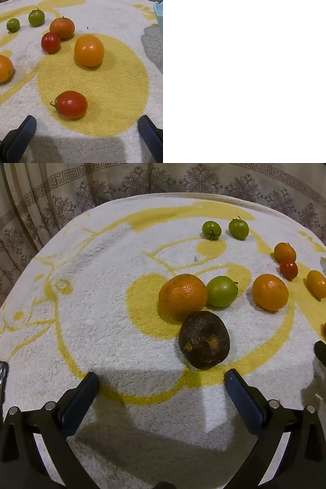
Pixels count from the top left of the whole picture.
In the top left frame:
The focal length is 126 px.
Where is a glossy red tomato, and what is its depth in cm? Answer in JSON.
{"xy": [71, 104], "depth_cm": 10.0}
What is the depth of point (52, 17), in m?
0.241
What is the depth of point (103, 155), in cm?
9.3
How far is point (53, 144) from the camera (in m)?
0.099
